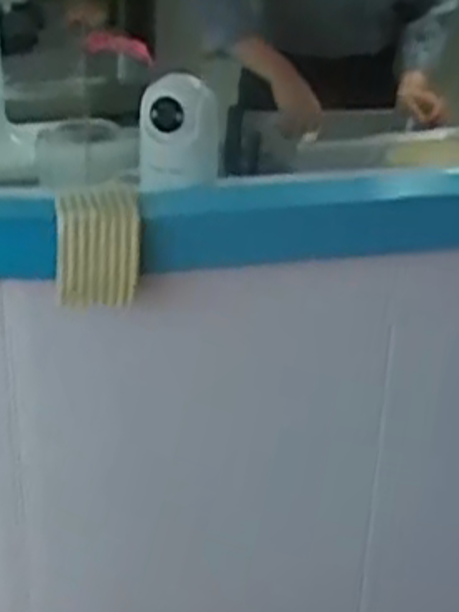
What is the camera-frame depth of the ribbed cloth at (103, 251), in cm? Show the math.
Edge pixels: (107, 181), (107, 306)
Physical size across the view: about 12.3 cm
Size in pixels = 306 - 181 = 125 px
Focal length: about 1070 px
Depth = focal length * physical size / size in pixels = 1070 * 12.3 / 125 = 105.3 cm
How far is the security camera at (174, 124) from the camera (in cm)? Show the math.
Edge pixels: (177, 72), (177, 188)
Physical size across the view: about 12.1 cm
Size in pixels = 188 - 72 = 116 px
Depth = focal length * physical size / size in pixels = 1070 * 12.1 / 116 = 111.6 cm
